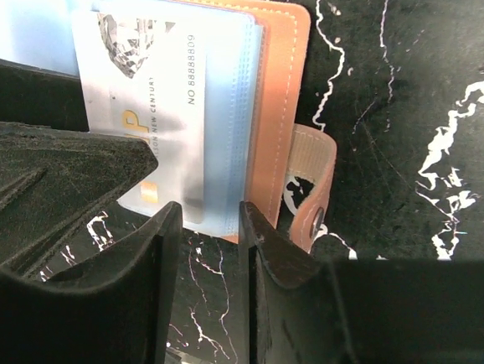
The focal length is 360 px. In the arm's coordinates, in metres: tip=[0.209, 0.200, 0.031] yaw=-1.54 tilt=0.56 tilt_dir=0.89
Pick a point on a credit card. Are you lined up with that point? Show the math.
Credit card: at (141, 53)
Going straight down, the gripper lands at: (212, 203)
Error right in the image ≈ -0.025 m
Error up in the image ≈ 0.061 m
Image right, in the arm's axes = (cos(yaw), sin(yaw)) = (cos(-1.54), sin(-1.54)) = (0.031, -1.000)
Image up, in the arm's axes = (-sin(yaw), cos(yaw)) = (1.000, 0.031)
Move = error right × image right + error up × image up = -0.025 × (0.031, -1.000) + 0.061 × (1.000, 0.031) = (0.060, 0.027) m
Goal = tip + move = (0.209, 0.200) + (0.060, 0.027) = (0.269, 0.227) m
Length of the move = √(0.060² + 0.027²) = 0.066 m
Lined up (within 0.02 m)? 0.066 ≥ 0.02, so no
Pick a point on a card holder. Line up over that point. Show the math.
Card holder: at (293, 150)
Going straight down, the gripper lands at: (212, 203)
Error right in the image ≈ 0.030 m
Error up in the image ≈ 0.028 m
Image right, in the arm's axes = (cos(yaw), sin(yaw)) = (cos(-1.54), sin(-1.54)) = (0.031, -1.000)
Image up, in the arm's axes = (-sin(yaw), cos(yaw)) = (1.000, 0.031)
Move = error right × image right + error up × image up = 0.030 × (0.031, -1.000) + 0.028 × (1.000, 0.031) = (0.029, -0.029) m
Goal = tip + move = (0.209, 0.200) + (0.029, -0.029) = (0.238, 0.171) m
Length of the move = √(0.029² + (-0.029)²) = 0.041 m
Already lined up (within 0.02 m)? 0.041 ≥ 0.02, so no
